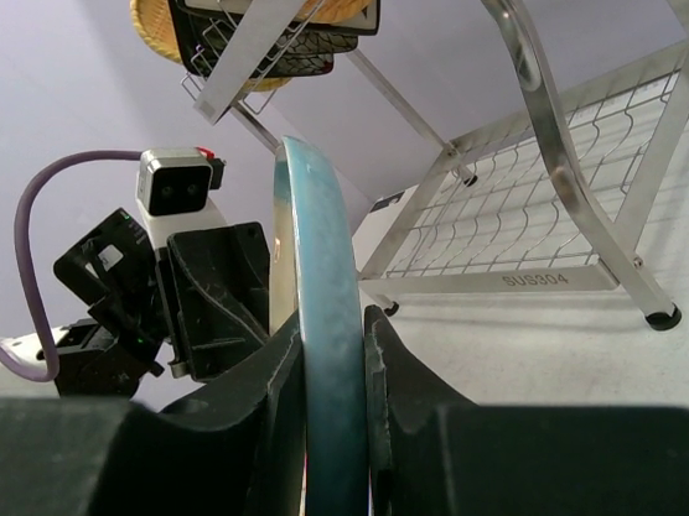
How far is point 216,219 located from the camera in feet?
1.210

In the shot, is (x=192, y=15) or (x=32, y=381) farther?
(x=192, y=15)

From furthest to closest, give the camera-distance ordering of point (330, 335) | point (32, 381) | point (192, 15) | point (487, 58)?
point (487, 58) → point (192, 15) → point (32, 381) → point (330, 335)

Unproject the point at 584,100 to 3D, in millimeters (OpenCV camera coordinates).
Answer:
(284, -186, 563)

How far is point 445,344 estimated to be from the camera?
546mm

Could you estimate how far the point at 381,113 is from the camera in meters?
0.896

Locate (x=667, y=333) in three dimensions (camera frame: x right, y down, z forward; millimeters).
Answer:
(239, 56, 347)

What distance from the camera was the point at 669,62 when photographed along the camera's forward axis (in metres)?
0.461

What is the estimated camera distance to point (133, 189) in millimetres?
892

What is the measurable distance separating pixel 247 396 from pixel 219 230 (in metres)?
0.278

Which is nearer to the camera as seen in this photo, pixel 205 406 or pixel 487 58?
pixel 205 406

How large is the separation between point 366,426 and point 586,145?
601 mm

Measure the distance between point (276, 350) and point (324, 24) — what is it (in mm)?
443

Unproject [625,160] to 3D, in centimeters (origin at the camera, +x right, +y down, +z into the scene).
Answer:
(30.8, -10.7, 51.9)

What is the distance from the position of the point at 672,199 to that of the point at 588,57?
27.4 cm

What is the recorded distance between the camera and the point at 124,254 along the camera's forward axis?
377 millimetres

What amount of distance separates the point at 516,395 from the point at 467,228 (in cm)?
31.8

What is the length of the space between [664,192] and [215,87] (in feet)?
1.475

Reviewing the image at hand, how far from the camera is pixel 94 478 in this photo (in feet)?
0.101

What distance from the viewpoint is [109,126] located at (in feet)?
2.915

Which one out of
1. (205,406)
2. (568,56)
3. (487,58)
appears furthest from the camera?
(487,58)

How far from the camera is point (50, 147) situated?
0.839 metres

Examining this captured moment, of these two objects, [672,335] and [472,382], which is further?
[472,382]
